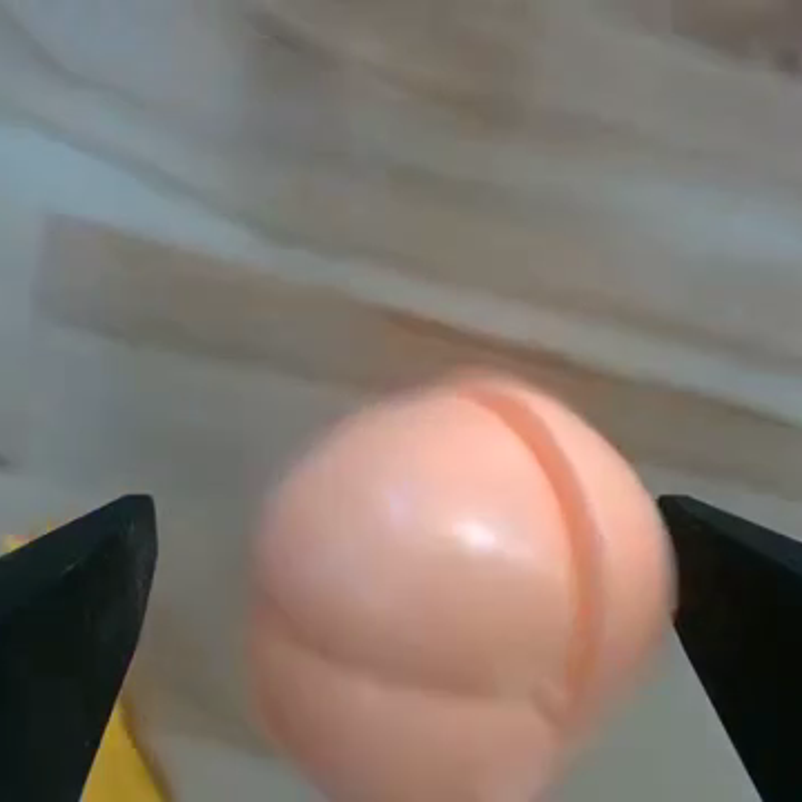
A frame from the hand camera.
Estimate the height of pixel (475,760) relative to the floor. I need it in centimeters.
Relative to the floor, the height of pixel (475,760) is 3.1 cm.

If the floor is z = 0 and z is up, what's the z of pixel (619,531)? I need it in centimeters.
Relative to the floor, the height of pixel (619,531) is 2.1 cm.

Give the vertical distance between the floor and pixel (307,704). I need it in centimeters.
Pixel (307,704) is 2.7 cm above the floor.

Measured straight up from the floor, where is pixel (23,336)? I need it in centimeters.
Relative to the floor, the height of pixel (23,336) is 0.0 cm.

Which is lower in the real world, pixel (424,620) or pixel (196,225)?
The one that's lower is pixel (196,225).

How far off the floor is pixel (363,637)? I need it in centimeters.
Measured up from the floor, pixel (363,637) is at 2.5 cm.

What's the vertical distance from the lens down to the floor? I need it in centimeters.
The camera is 10.9 cm above the floor.

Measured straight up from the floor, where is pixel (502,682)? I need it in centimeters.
Relative to the floor, the height of pixel (502,682) is 2.6 cm.

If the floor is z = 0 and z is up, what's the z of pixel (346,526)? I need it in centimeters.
Pixel (346,526) is 2.0 cm above the floor.

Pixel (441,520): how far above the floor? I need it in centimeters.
Measured up from the floor, pixel (441,520) is at 2.2 cm.

